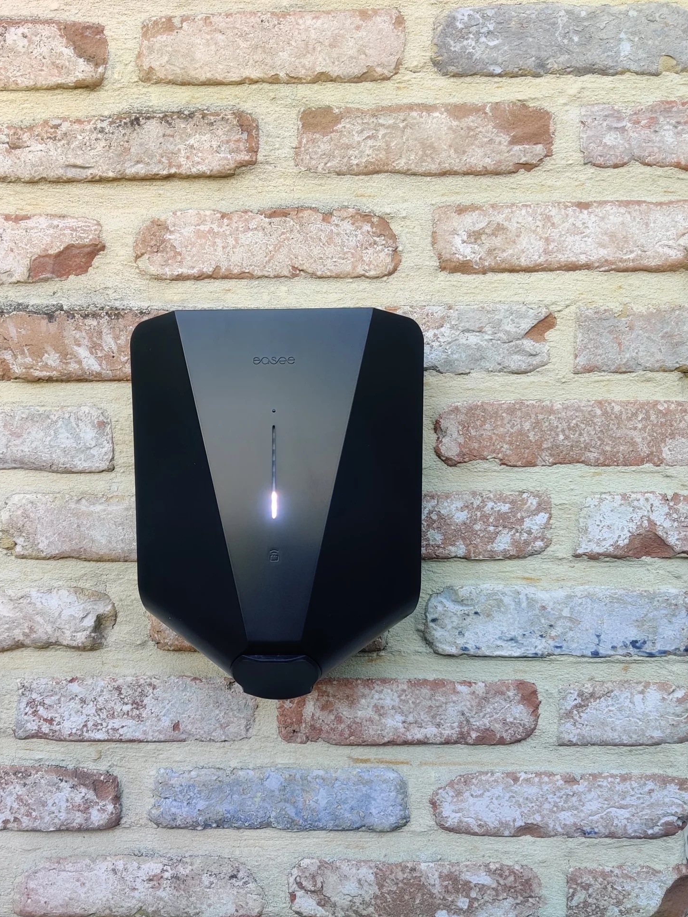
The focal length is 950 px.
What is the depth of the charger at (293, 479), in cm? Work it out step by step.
Opposite edges: (274, 308), (274, 700)
Actual size ≈ 26.0 cm
Size in pixels = 700 - 308 = 392 px
Depth = focal length × actual size / size in pixels = 950 × 26.0 / 392 = 63.0 cm
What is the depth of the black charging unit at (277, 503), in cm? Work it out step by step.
Opposite edges: (277, 309), (277, 699)
Actual size ≈ 25.9 cm
Size in pixels = 699 - 309 = 390 px
Depth = focal length × actual size / size in pixels = 950 × 25.9 / 390 = 63.1 cm
